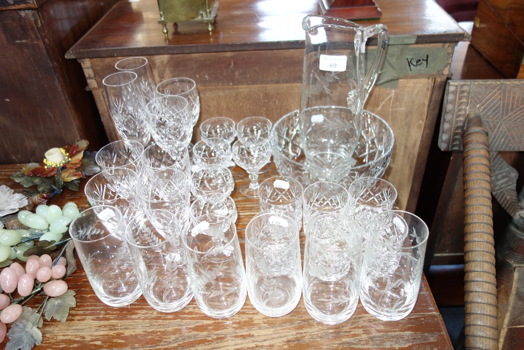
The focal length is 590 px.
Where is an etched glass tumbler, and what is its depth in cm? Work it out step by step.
Location: (331, 267)
Edges: (329, 324), (334, 212)
Size in the image = √((334 − 329)² + (324 − 212)²) = 112 px
Actual size ≈ 13.8 cm
Distance = focal length × actual size ÷ size in the image = 590 × 13.8 ÷ 112 = 72.7 cm
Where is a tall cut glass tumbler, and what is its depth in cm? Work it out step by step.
Location: (393, 265)
Edges: (383, 319), (403, 211)
Size in the image = √((403 − 383)² + (319 − 211)²) = 110 px
Actual size ≈ 13.7 cm
Distance = focal length × actual size ÷ size in the image = 590 × 13.7 ÷ 110 = 73.5 cm
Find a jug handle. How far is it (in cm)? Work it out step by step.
Location: (378, 55)
Edges: (364, 101), (380, 24)
Size in the image = √((380 − 364)² + (101 − 24)²) = 79 px
Actual size ≈ 11.5 cm
Distance = focal length × actual size ÷ size in the image = 590 × 11.5 ÷ 79 = 85.9 cm
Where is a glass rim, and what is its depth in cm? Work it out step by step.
Location: (315, 169)
Edges: (271, 145), (392, 148)
Size in the image = √((392 − 271)² + (148 − 145)²) = 121 px
Actual size ≈ 17.4 cm
Distance = focal length × actual size ÷ size in the image = 590 × 17.4 ÷ 121 = 84.8 cm
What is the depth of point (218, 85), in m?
1.01
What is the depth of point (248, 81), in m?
1.00
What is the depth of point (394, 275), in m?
0.75
